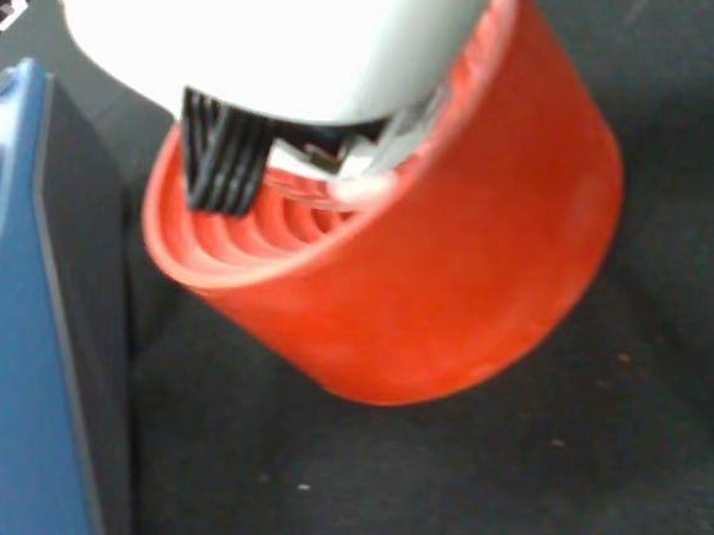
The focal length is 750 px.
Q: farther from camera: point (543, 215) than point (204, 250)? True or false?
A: False.
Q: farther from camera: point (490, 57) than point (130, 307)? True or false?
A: False.
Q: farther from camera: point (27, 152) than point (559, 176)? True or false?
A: True.
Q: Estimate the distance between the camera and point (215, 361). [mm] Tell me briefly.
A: Roughly 208 millimetres from the viewpoint.
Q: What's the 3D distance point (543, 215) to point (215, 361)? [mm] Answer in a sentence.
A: I'd say 109 millimetres.
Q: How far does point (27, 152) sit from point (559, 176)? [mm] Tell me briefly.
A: About 171 millimetres, straight-line.
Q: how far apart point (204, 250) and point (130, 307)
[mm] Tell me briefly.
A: Close to 106 millimetres.
